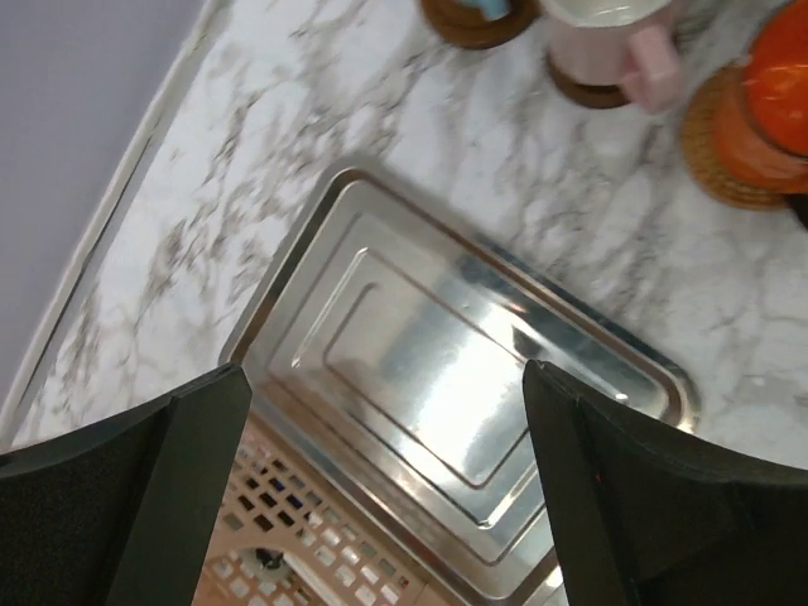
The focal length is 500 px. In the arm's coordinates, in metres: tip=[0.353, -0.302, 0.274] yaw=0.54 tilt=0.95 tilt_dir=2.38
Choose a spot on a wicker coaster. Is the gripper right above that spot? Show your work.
Wicker coaster: pixel (708, 173)
Where the gripper would land: (510, 341)
Error right in the picture ≈ 0.137 m
Error up in the picture ≈ 0.115 m
Picture right, in the arm's axes = (cos(yaw), sin(yaw)) = (cos(0.54), sin(0.54)) = (0.858, 0.514)
Picture up, in the arm's axes = (-sin(yaw), cos(yaw)) = (-0.514, 0.858)
Move = error right × picture right + error up × picture up = 0.137 × (0.858, 0.514) + 0.115 × (-0.514, 0.858) = (0.058, 0.169) m
New position = tip + move = (0.353, -0.302) + (0.058, 0.169) = (0.411, -0.133) m
Distance to move = √(0.058² + 0.169²) = 0.179 m
Lined up (within 0.02 m)? 0.179 ≥ 0.02, so no
